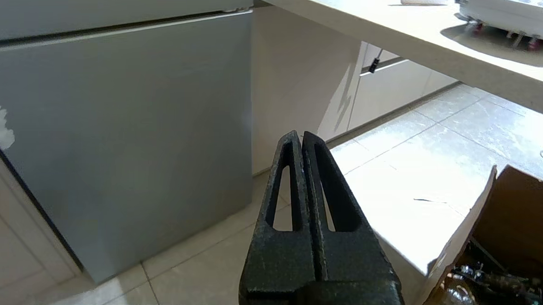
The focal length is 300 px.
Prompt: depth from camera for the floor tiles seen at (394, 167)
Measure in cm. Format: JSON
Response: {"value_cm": 137.1}

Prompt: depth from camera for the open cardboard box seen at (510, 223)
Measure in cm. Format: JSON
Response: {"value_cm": 94.0}

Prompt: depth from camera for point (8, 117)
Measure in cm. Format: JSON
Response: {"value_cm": 56.3}

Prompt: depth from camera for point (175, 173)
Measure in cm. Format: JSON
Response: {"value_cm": 87.1}

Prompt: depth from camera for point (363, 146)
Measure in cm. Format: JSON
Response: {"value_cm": 147.6}

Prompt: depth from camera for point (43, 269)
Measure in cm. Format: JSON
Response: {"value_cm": 87.5}

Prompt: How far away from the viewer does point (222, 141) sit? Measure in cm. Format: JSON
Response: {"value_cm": 91.1}

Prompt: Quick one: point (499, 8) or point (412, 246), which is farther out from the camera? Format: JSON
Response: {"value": "point (412, 246)"}

